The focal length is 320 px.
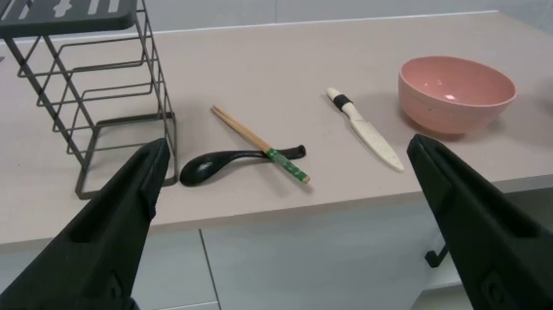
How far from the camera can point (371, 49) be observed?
2.307 ft

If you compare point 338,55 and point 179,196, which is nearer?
point 179,196

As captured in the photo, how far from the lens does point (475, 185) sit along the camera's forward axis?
0.319 feet

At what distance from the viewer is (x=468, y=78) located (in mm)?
496

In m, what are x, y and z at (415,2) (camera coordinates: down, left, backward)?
(-0.397, -0.361, -0.844)

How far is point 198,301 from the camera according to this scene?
497 mm

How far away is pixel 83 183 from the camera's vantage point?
0.390 meters

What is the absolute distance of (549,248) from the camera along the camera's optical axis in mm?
75

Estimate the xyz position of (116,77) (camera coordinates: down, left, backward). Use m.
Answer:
(-0.150, 0.309, -0.607)

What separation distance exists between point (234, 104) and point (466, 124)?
340mm

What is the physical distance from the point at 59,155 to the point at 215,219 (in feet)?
0.848

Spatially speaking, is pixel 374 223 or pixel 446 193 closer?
pixel 446 193

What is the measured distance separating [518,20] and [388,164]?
2.480 ft

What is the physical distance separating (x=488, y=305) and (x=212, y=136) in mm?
413

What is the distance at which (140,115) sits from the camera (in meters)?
0.499

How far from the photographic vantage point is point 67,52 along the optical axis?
69.5 centimetres

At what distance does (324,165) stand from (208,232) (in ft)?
0.555

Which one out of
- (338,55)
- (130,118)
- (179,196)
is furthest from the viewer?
(338,55)

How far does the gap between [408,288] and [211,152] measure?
454 mm

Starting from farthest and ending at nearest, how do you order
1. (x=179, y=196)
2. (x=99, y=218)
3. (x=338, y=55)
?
1. (x=338, y=55)
2. (x=179, y=196)
3. (x=99, y=218)

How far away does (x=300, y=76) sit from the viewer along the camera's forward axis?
23.78 inches

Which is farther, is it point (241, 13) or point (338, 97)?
point (241, 13)

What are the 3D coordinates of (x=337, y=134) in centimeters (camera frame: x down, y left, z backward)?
(-2.9, -8.8, -46.6)
